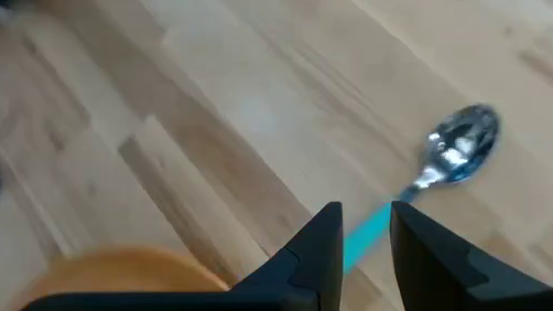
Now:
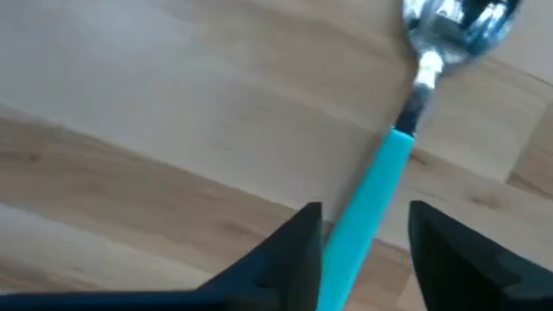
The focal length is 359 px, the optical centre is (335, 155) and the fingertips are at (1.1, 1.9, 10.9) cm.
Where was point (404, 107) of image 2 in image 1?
[404, 191]
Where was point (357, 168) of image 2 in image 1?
[365, 215]
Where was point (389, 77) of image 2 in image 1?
[404, 174]
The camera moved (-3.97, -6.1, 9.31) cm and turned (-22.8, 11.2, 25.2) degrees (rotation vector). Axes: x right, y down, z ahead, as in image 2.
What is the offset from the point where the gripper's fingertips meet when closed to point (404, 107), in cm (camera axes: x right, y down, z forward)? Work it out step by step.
In image 1: (404, 191)
Lens distortion: small
With the camera's turn undone = (404, 191) rotated by (22.8, -11.2, -25.2) degrees = (313, 31)
Shift in x = 313 - 404 = -91 px
Pixels from centre = 313 - 335 = -22 px
Depth = (focal length * move right - pixels from centre * move ahead) / shift = (359 * (-3.97) - (-22) * 9.31) / (-91) = (-1425.23 - (-204.82)) / (-91) = -1220.41 / (-91) = 13.4 cm
Right of the camera = (x - centre x) * depth / focal length = (404 - 335) * 13.4 / 359 = 2.6 cm
Down from the camera = (y - centre y) * depth / focal length = (107 - 155) * 13.4 / 359 = -1.8 cm
Offset = (right, down, depth) - fingertips = (2.6, -1.8, 13.4) - (1.1, 1.9, 10.9) = (1.5, -3.7, 2.5) cm
Would the fingertips close on that exact spot? no
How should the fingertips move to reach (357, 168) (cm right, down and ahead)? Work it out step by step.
In image 1: (365, 215)
Lens distortion: small
With the camera's turn undone = (365, 215) rotated by (22.8, -11.2, -25.2) degrees = (287, 71)
Shift in y = 71 - 168 = -97 px
Pixels from centre = 71 - 155 = -84 px
Depth = (focal length * move down - pixels from centre * move ahead) / shift = (359 * (-6.1) - (-84) * 9.31) / (-97) = (-2189.9 - (-782.04)) / (-97) = -1407.86 / (-97) = 14.5 cm
Right of the camera = (x - centre x) * depth / focal length = (357 - 335) * 14.5 / 359 = 0.9 cm
Down from the camera = (y - centre y) * depth / focal length = (168 - 155) * 14.5 / 359 = 0.5 cm
Offset = (right, down, depth) - fingertips = (0.9, 0.5, 14.5) - (1.1, 1.9, 10.9) = (-0.2, -1.4, 3.6) cm
Would the fingertips close on that exact spot? no
